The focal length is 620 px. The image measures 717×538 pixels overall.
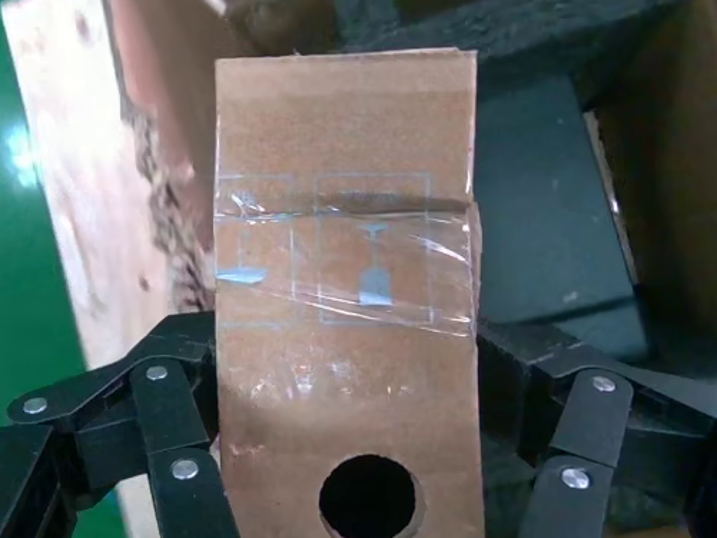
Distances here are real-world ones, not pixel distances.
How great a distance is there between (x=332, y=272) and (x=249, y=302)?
1.9 cm

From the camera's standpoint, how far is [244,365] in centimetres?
13.2

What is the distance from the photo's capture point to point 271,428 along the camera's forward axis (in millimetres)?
132

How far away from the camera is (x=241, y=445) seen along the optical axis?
13.1cm

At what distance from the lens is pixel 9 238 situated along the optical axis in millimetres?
488

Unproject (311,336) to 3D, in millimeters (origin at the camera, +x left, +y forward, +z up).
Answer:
(10, 132, -15)

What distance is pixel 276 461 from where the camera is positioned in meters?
0.131

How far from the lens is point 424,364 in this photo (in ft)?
0.432

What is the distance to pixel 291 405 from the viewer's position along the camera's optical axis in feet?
0.432

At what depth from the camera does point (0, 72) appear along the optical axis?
0.480m

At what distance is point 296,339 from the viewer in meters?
0.132

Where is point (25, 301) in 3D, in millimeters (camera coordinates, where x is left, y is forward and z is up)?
(276, 489, -27)

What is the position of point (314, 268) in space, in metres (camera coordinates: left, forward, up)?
(0.010, 0.132, 0.000)
